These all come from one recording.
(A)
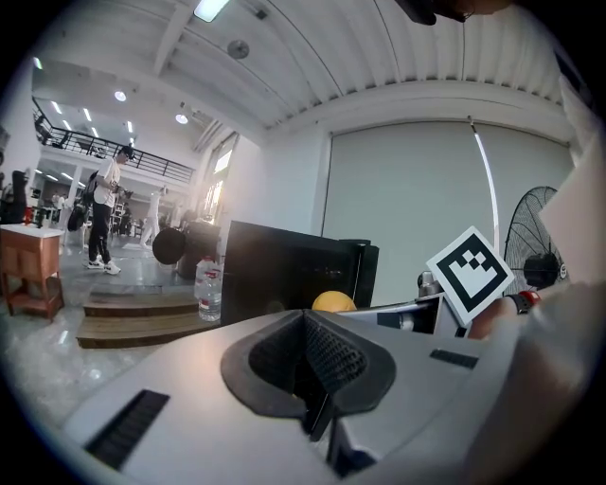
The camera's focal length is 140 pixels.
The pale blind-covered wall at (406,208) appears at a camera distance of 1.23 meters.
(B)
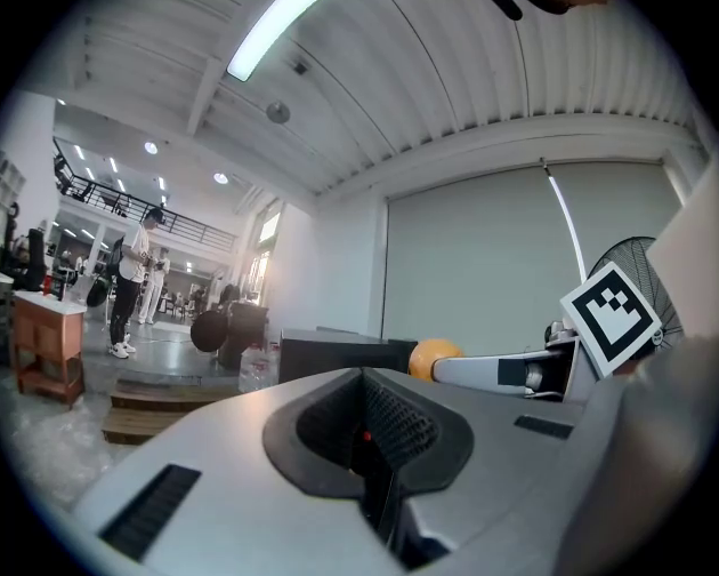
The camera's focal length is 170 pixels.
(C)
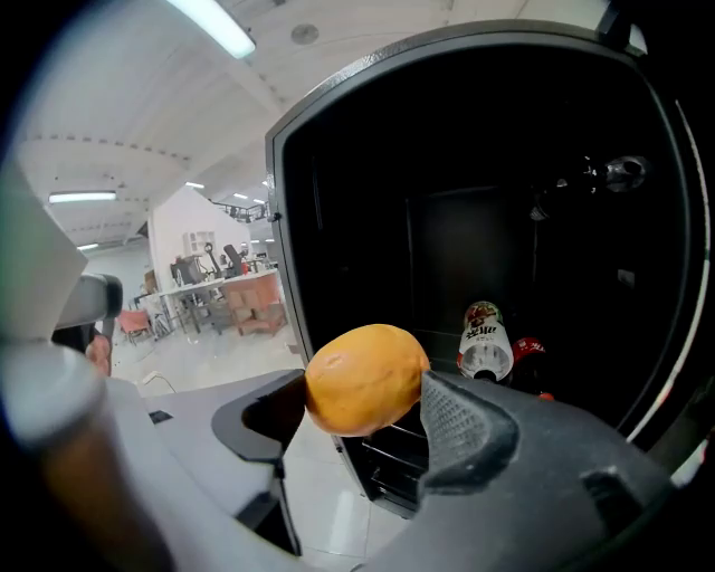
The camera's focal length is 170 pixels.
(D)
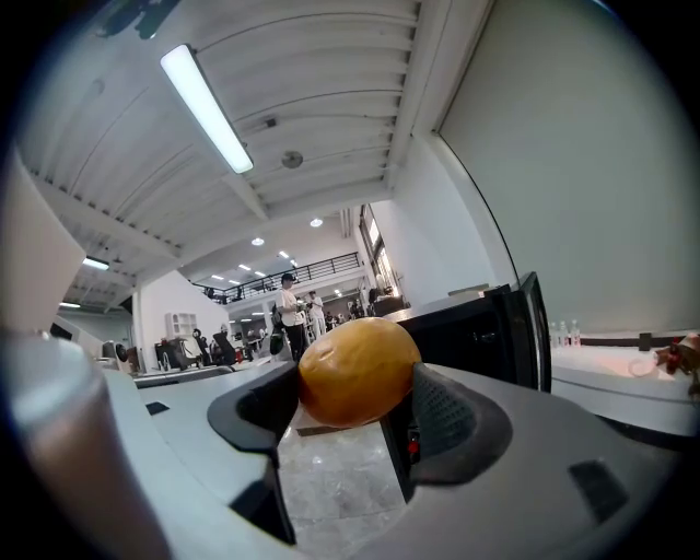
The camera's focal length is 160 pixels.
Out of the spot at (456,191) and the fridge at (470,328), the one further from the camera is the spot at (456,191).
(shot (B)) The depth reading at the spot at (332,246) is 2.22 meters.
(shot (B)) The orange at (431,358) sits 0.17 meters from the camera.
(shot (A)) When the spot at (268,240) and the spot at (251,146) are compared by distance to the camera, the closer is the spot at (268,240).
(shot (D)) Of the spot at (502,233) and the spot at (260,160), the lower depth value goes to the spot at (502,233).
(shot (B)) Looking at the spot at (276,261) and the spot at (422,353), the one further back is the spot at (276,261).
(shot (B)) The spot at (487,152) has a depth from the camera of 1.20 meters.
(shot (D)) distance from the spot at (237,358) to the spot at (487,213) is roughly 3.43 meters
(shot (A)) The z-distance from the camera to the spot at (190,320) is 1.20 meters.
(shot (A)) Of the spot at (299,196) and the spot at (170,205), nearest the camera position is the spot at (299,196).
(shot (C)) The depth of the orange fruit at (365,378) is 0.10 meters.
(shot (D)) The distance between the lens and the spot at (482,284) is 1.23 meters.
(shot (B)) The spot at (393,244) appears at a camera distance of 1.94 meters.
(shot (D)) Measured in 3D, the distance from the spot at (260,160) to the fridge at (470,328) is 2.37 meters.
